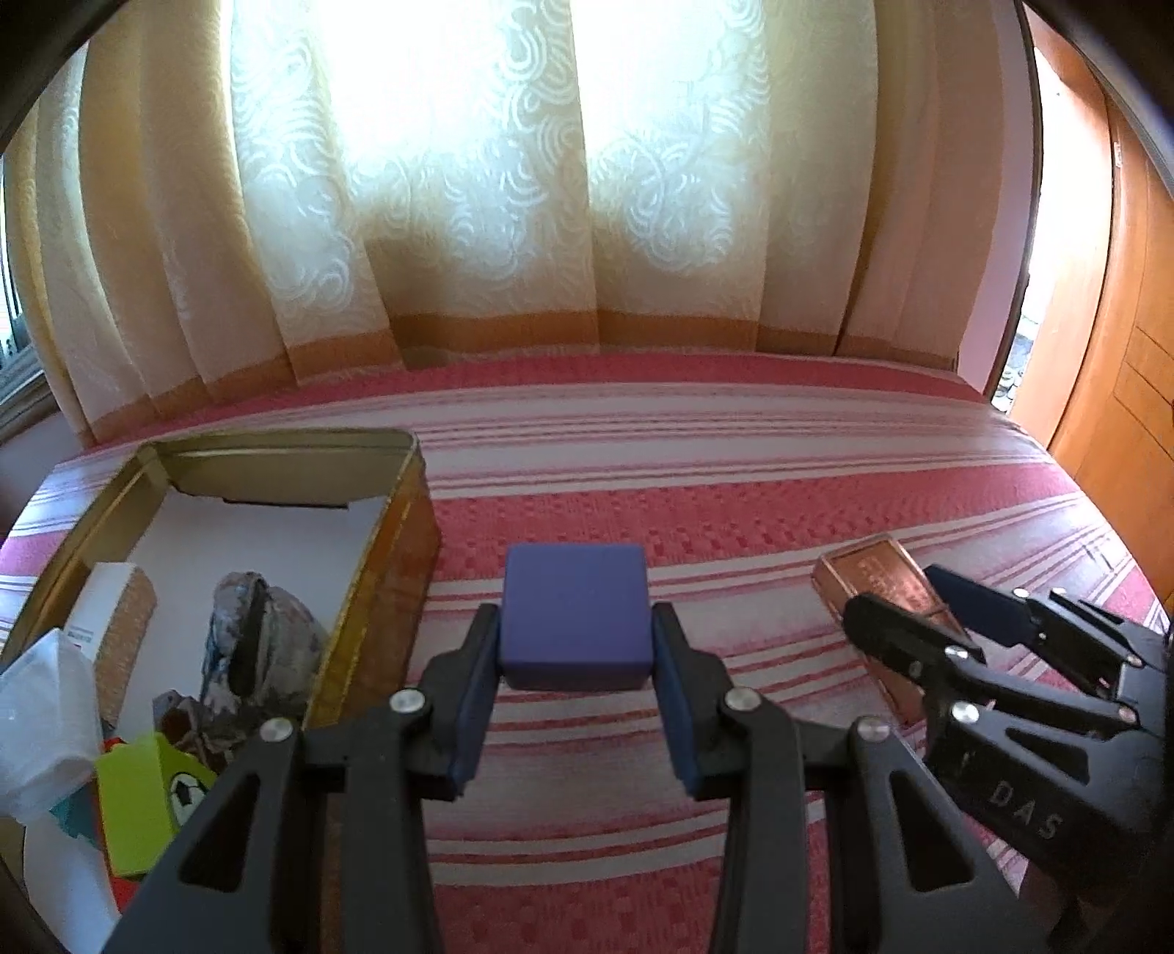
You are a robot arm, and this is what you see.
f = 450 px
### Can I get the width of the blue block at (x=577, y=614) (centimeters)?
about 3.7 cm

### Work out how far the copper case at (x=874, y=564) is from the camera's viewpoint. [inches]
about 5.6 in

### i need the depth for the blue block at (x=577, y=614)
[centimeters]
about 10.9 cm

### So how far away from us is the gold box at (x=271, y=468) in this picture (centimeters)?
about 19.1 cm

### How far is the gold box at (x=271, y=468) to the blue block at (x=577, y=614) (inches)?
about 7.1 in

